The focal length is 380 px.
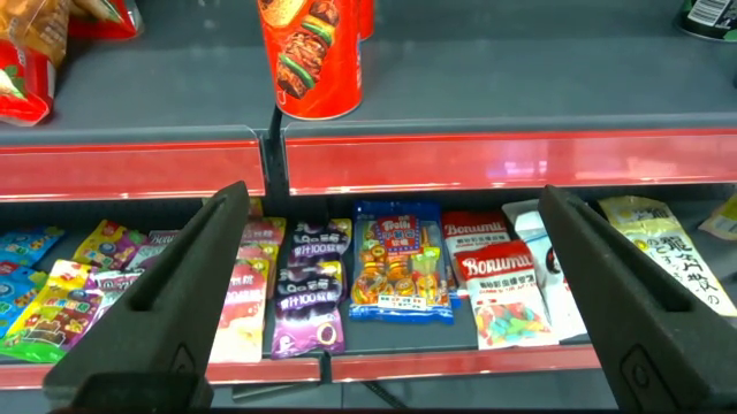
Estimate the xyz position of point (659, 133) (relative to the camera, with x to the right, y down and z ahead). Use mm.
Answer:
(197, -53, 252)

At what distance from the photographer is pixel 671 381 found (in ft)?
0.234

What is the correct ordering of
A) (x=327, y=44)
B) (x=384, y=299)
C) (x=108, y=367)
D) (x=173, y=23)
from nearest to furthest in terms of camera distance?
(x=108, y=367)
(x=327, y=44)
(x=173, y=23)
(x=384, y=299)

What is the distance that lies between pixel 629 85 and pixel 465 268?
14.74 inches

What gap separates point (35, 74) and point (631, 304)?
372 millimetres

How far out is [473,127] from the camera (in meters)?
0.247

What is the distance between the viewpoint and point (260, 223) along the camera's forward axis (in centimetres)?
68.8

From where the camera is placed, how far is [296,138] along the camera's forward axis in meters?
0.245

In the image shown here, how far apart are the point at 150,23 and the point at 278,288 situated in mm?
395

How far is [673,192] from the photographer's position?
0.753m

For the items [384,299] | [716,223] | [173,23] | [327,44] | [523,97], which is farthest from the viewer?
[716,223]

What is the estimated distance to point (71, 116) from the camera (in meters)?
0.263

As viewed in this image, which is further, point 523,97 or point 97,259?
point 97,259

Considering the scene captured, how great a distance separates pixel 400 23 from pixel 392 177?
205 mm

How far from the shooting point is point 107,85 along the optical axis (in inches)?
11.50

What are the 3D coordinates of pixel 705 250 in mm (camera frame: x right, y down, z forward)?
(622, 70, 688)

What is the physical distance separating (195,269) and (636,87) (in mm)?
340

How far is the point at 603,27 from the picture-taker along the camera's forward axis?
0.378 metres

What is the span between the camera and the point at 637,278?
0.090m

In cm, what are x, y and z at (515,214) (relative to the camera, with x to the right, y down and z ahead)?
(26.1, 0.4, 66.5)

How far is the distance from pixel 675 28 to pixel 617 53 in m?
0.100

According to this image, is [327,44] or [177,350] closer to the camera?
[177,350]
